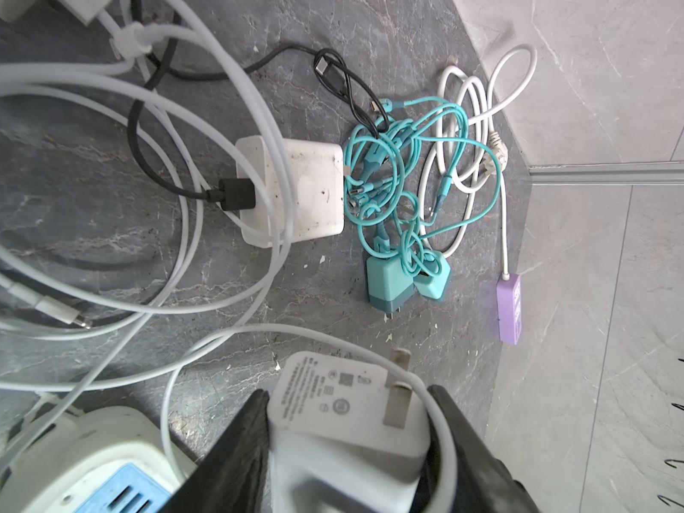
(1) Taking depth into account, what's the distance between the power strip near (x=85, y=462) and the white plug near (x=329, y=386)? Reply in plain English.
Solution: Between the power strip near (x=85, y=462) and the white plug near (x=329, y=386), the distance is 10.4 cm.
(2) Taking depth into account, what's the distance between the surface at (x=666, y=201) and the loose charger near (x=294, y=190)? Reply in plain English.
Solution: Between the surface at (x=666, y=201) and the loose charger near (x=294, y=190), the distance is 80.1 cm.
(3) Taking depth into account, what's the distance between the surface at (x=668, y=494) and the surface at (x=514, y=36)? Reply in plain English.
Solution: Between the surface at (x=668, y=494) and the surface at (x=514, y=36), the distance is 77.7 cm.
(4) Taking depth into account, what's the distance between the surface at (x=139, y=433) and the surface at (x=104, y=253)? Reply in plain English.
Solution: Between the surface at (x=139, y=433) and the surface at (x=104, y=253), the distance is 7.5 cm.
(5) Taking depth into account, what's the distance between the surface at (x=78, y=132) and the surface at (x=24, y=499)? Reply in plain English.
Solution: Between the surface at (x=78, y=132) and the surface at (x=24, y=499), the distance is 12.6 cm.
